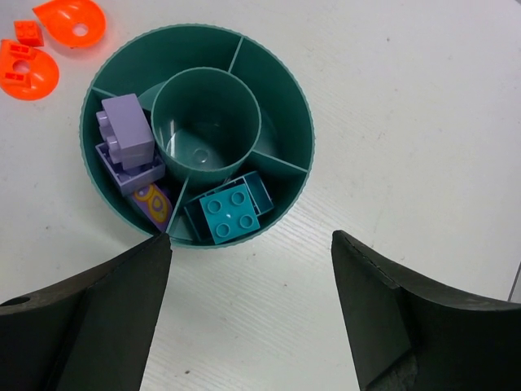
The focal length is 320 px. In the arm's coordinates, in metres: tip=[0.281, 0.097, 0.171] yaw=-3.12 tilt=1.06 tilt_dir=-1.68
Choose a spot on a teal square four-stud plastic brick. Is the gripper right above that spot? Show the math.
Teal square four-stud plastic brick: pixel (229, 209)
Going straight down, the gripper lands at: (234, 243)
Gap right in the picture: about -0.004 m
Gap up in the picture: about 0.021 m
Picture right, in the arm's axes = (cos(yaw), sin(yaw)) = (cos(-3.12), sin(-3.12)) = (-1.000, -0.022)
Picture up, in the arm's axes = (-sin(yaw), cos(yaw)) = (0.022, -1.000)
Move = gap right * picture right + gap up * picture up = -0.004 * (-1.000, -0.022) + 0.021 * (0.022, -1.000) = (0.004, -0.021) m
New position = tip + move = (0.281, 0.097) + (0.004, -0.021) = (0.285, 0.076) m
Length of the move = sqrt(0.004^2 + (-0.021)^2) = 0.021 m
Lined up (within 0.02 m)? 0.021 >= 0.02, so no
